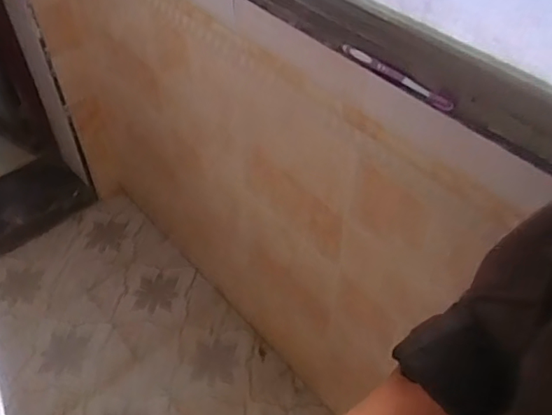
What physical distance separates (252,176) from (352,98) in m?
0.393

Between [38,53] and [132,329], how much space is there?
785 millimetres

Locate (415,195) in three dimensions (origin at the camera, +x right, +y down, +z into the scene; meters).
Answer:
(0.192, -0.016, 0.746)

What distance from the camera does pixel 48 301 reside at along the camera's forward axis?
62.89 inches

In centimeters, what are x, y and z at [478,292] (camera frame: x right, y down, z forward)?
(13.4, 5.7, 35.8)

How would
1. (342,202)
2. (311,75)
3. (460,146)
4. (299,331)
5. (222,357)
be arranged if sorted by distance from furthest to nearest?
1. (222,357)
2. (299,331)
3. (342,202)
4. (311,75)
5. (460,146)

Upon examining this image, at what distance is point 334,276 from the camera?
1022 millimetres

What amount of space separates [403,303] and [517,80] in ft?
1.502

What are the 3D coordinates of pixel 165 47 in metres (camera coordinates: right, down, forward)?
(-0.220, -0.318, 1.090)

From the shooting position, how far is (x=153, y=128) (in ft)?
4.474

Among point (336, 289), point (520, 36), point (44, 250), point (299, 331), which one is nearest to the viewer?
point (520, 36)

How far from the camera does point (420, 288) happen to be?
0.872 meters

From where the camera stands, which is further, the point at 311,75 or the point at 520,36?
the point at 311,75

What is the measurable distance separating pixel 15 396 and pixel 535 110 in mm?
1400

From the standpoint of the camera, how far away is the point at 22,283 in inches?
62.97

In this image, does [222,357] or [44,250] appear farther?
[44,250]

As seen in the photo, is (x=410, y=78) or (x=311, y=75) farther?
(x=311, y=75)

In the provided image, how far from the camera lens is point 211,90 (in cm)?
104.5

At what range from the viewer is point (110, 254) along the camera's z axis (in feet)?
5.543

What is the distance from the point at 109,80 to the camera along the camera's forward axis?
1366mm

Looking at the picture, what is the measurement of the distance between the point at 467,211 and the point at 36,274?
4.411 ft

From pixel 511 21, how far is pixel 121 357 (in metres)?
1.322

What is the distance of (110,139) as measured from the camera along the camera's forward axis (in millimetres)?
1549
